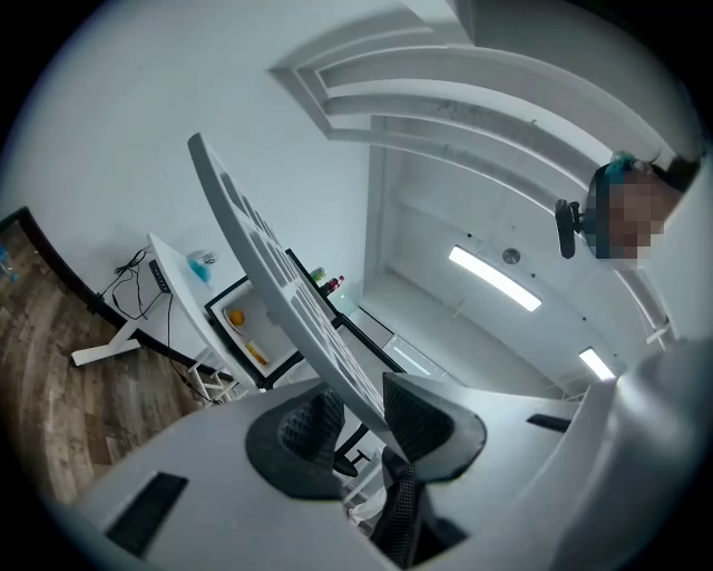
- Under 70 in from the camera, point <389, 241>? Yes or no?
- no
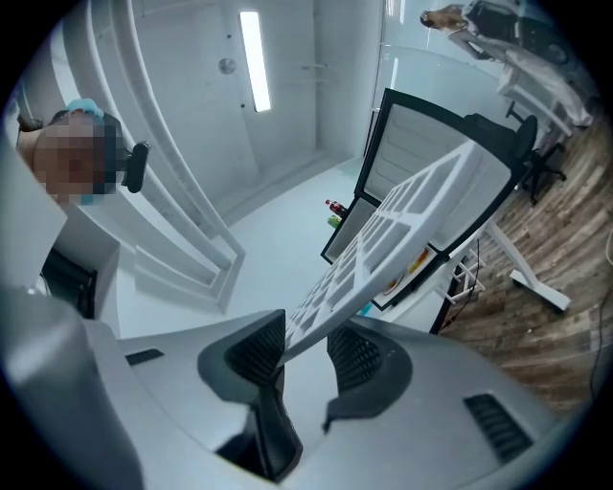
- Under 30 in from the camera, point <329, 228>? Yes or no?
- no
